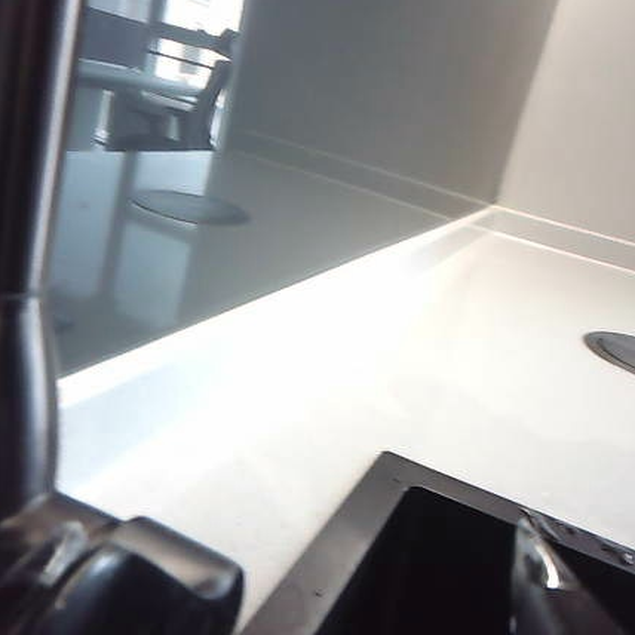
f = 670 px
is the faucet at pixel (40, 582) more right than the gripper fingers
no
